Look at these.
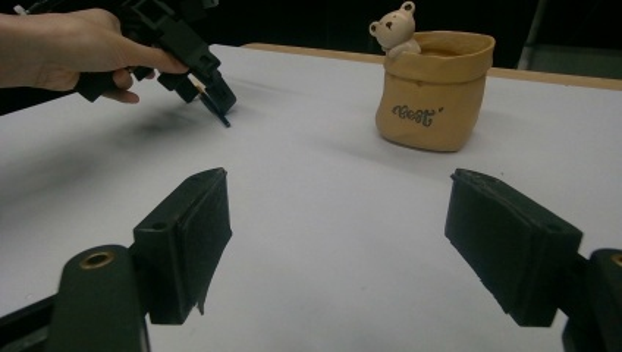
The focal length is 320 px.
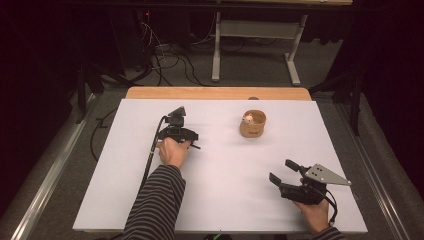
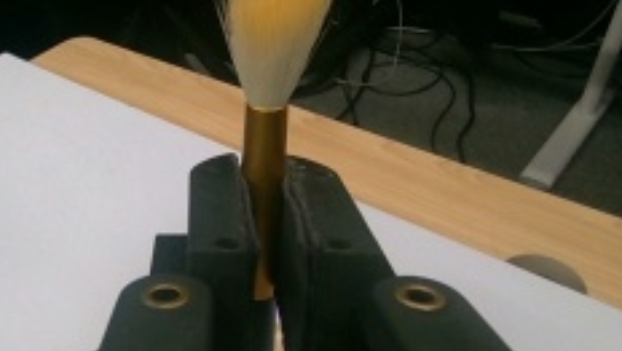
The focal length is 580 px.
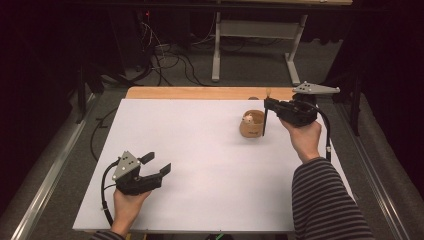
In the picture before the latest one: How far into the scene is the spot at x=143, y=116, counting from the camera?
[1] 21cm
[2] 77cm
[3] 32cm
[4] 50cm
4
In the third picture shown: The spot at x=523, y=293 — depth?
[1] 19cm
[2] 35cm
2
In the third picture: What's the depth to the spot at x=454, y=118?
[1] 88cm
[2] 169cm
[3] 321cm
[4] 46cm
2
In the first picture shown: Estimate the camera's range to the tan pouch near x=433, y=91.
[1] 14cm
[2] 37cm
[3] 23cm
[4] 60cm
3
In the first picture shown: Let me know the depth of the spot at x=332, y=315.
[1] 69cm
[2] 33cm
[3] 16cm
3
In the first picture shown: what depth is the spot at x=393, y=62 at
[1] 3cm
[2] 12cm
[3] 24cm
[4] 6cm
3
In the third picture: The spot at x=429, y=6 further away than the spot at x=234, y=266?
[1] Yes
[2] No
1
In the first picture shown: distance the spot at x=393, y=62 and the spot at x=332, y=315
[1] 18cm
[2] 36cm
1
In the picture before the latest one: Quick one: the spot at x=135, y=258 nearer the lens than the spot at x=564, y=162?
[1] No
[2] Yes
2
